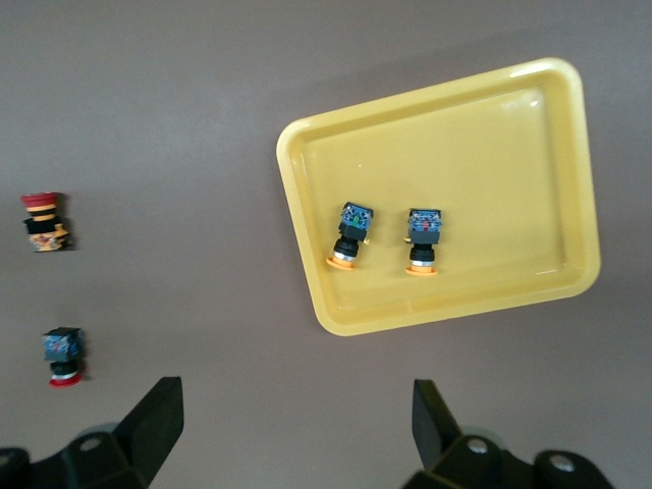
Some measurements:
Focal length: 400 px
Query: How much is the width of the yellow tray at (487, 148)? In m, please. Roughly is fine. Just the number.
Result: 0.33
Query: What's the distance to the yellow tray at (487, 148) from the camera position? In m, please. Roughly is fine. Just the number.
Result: 0.45
